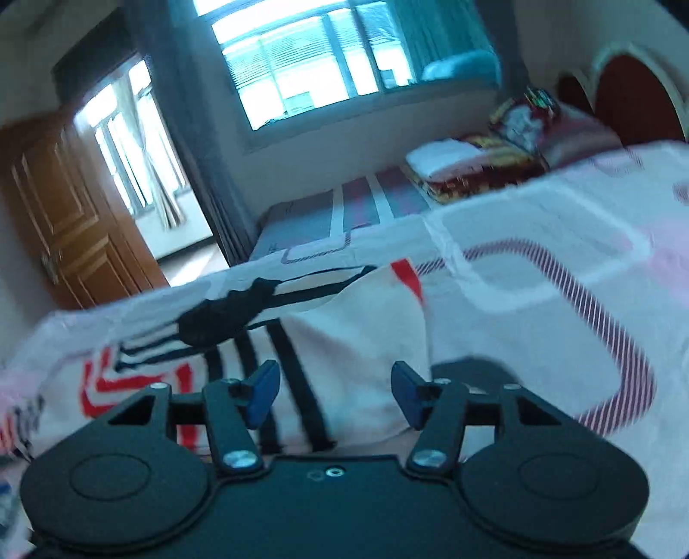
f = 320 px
Which object has the greater depth, the spot at (351, 66) or the spot at (138, 278)?
The spot at (138, 278).

Which object has the greater depth, the spot at (544, 142) or the spot at (263, 46)?
The spot at (263, 46).

Which object has the greater depth, the spot at (289, 312) or the spot at (410, 34)?
The spot at (410, 34).

Need depth of the spot at (319, 90) from the camera. No need to be exact.
1.6 meters.

Roughly how far is the spot at (138, 278) from the spot at (289, 312) in the actual scene? No need to be exact.
2.2 meters.

I'm wondering how far the spot at (263, 46) is from the spot at (410, 34). No need to be exact.
0.9 meters.

